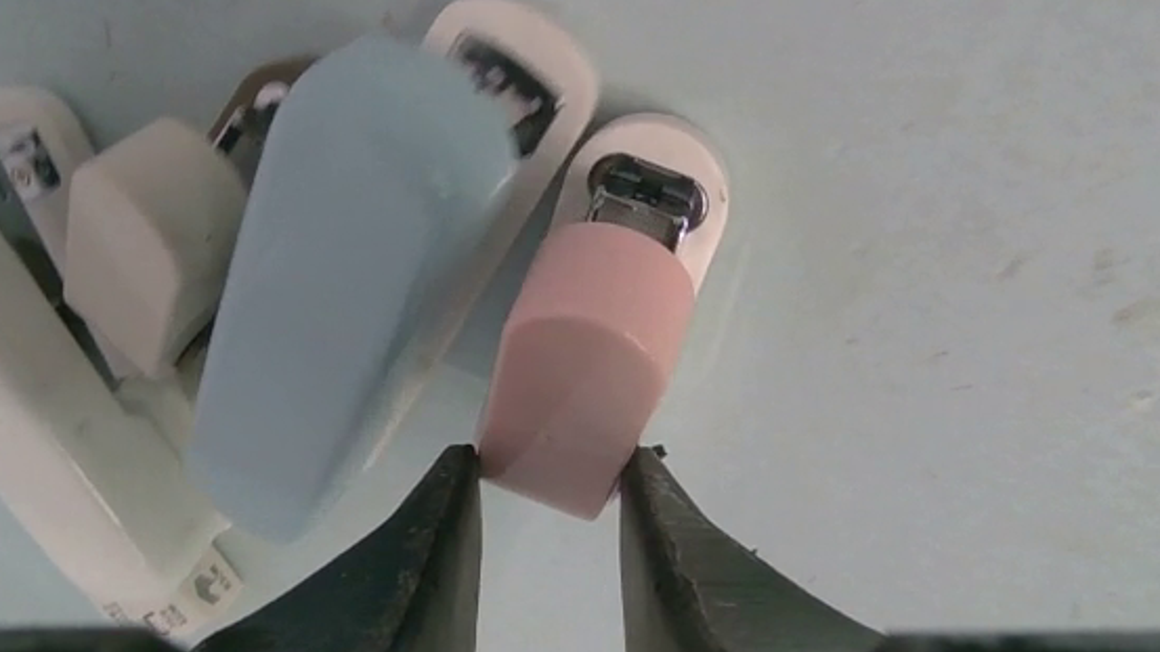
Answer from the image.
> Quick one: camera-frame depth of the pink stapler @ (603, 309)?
12 cm
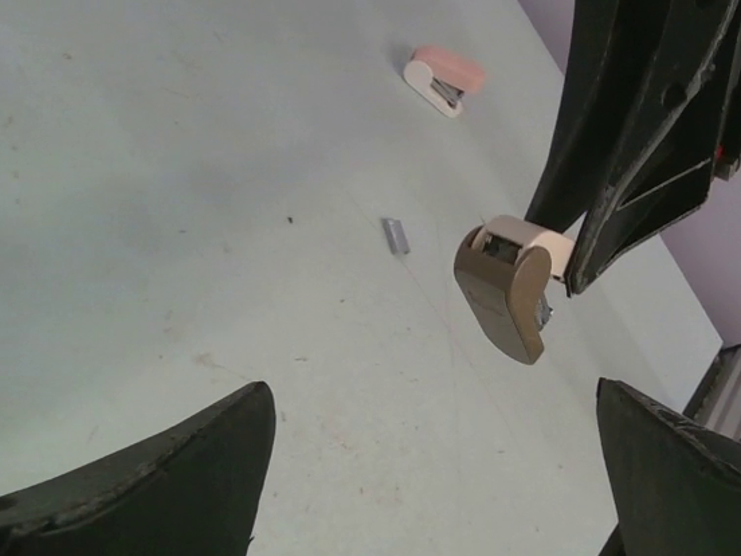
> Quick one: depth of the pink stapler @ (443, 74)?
50 cm
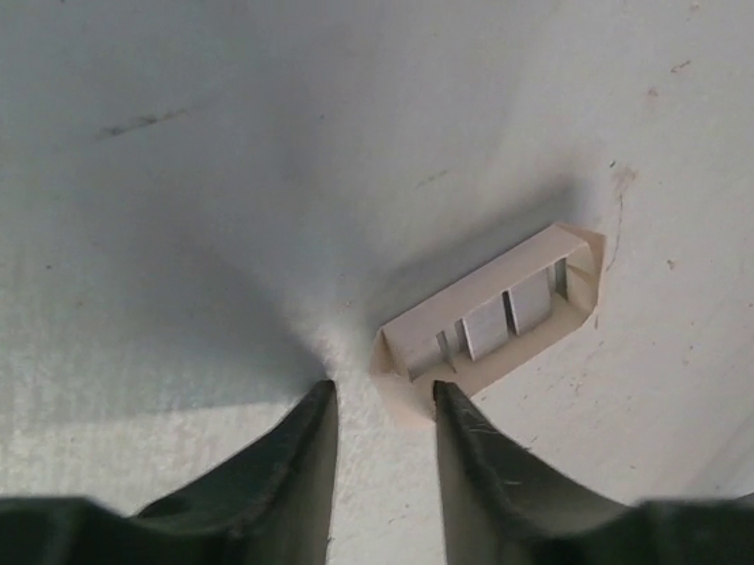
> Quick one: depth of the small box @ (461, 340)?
16 cm
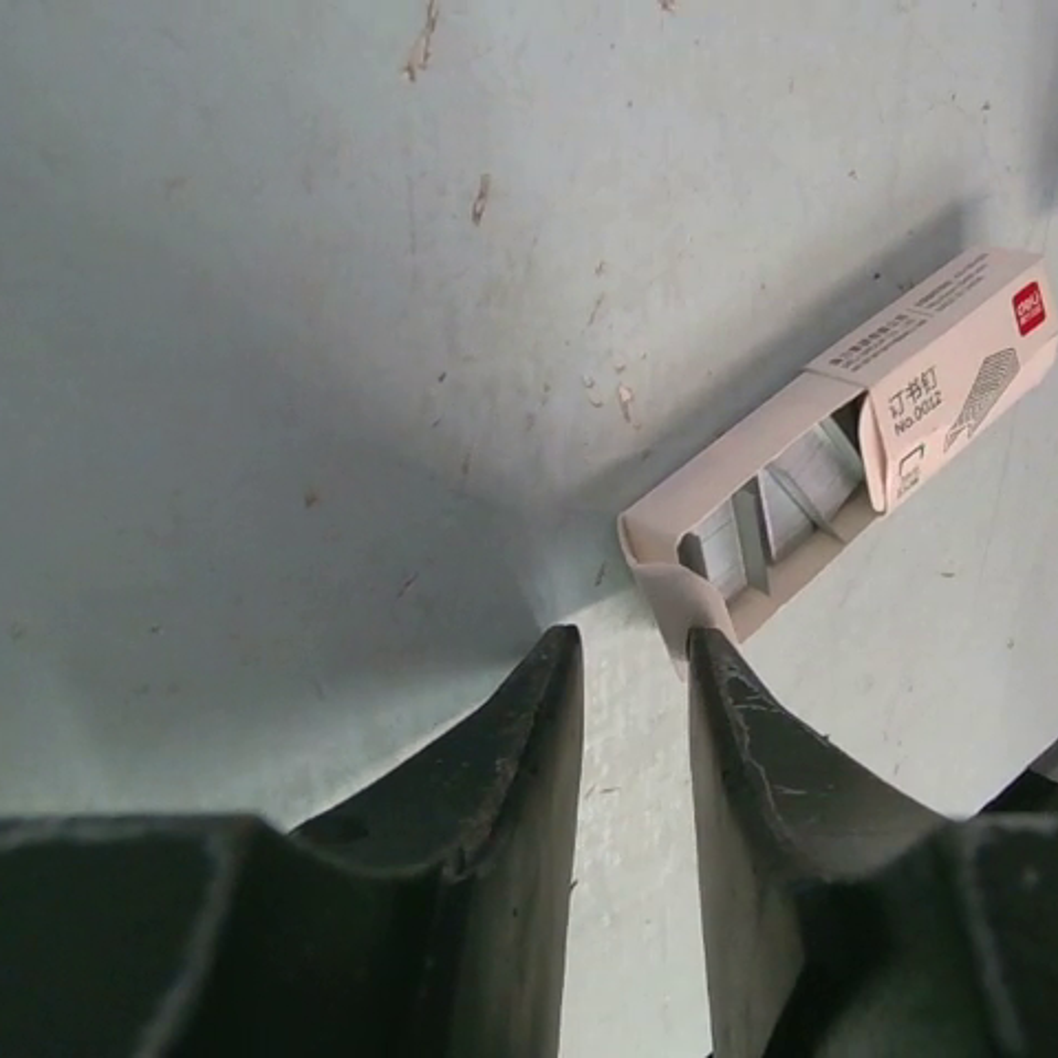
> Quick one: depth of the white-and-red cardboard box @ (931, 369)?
17 cm
